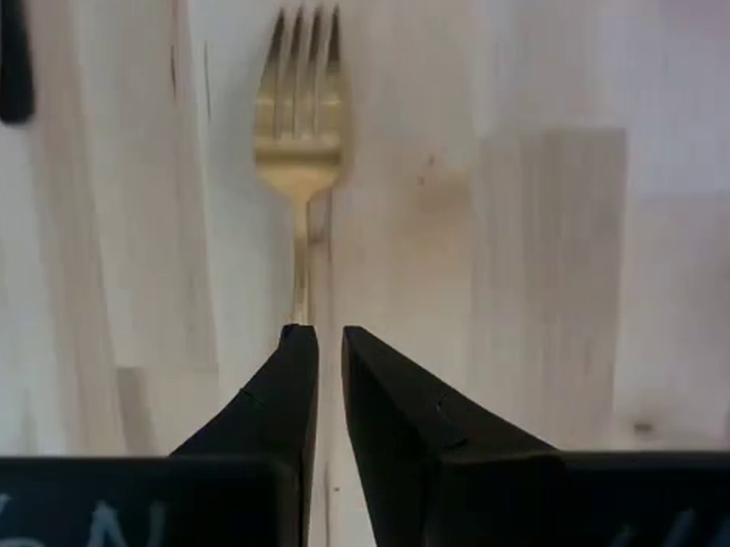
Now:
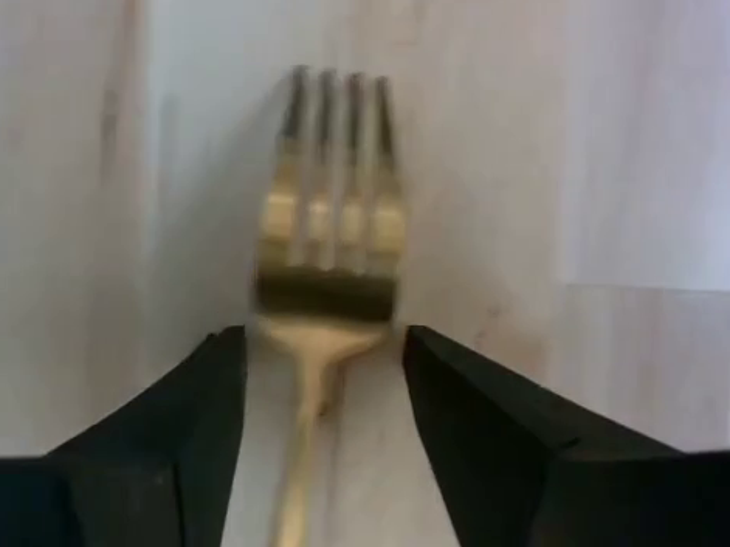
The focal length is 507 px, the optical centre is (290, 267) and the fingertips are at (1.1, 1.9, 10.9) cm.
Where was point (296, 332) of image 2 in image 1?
[284, 175]
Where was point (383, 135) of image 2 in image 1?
[332, 49]
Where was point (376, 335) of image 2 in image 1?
[334, 175]
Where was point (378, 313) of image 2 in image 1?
[333, 162]
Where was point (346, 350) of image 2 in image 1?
[315, 185]
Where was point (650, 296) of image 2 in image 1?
[552, 139]
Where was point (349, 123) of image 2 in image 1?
[310, 43]
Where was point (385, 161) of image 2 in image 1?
[331, 68]
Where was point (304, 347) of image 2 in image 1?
[290, 185]
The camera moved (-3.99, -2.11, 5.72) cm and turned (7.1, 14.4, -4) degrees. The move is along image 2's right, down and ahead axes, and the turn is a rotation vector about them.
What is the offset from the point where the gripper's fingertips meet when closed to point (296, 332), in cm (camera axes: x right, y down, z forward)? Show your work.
Same point in image 1: (284, 175)
Lens distortion: small
Corrected for the turn = (284, 175) rotated by (-7.1, -14.4, 4) degrees = (159, 232)
Disparity in x = 159 - 296 = -137 px
Pixels from centre = 159 - 290 = -131 px
Depth = (focal length · move right - pixels from centre · move ahead) / disparity = (507 · (-3.99) - (-131) · 5.72) / (-137) = (-2022.93 - (-749.32)) / (-137) = -1273.61 / (-137) = 9.3 cm
Right of the camera = (x - centre x) · depth / focal length = (296 - 290) · 9.3 / 507 = 0.1 cm
Down from the camera = (y - centre y) · depth / focal length = (332 - 267) · 9.3 / 507 = 1.2 cm
Offset = (right, down, depth) - fingertips = (0.1, 1.2, 9.3) - (1.1, 1.9, 10.9) = (-1.0, -0.7, -1.6) cm
Would closing now pinch that exact spot? maybe
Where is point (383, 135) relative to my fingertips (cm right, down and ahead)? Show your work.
Same point in image 1: (332, 49)
Lens distortion: small
Corrected for the turn = (332, 49) rotated by (-7.1, -14.4, 4) degrees = (217, 118)
Disparity in x = 217 - 383 = -166 px
Pixels from centre = 217 - 290 = -73 px
Depth = (focal length · move right - pixels from centre · move ahead) / disparity = (507 · (-3.99) - (-73) · 5.72) / (-166) = (-2022.93 - (-417.56)) / (-166) = -1605.37 / (-166) = 9.7 cm
Right of the camera = (x - centre x) · depth / focal length = (383 - 290) · 9.7 / 507 = 1.8 cm
Down from the camera = (y - centre y) · depth / focal length = (135 - 267) · 9.7 / 507 = -2.5 cm
Offset = (right, down, depth) - fingertips = (1.8, -2.5, 9.7) - (1.1, 1.9, 10.9) = (0.7, -4.4, -1.2) cm
Would closing now pinch that exact spot? no
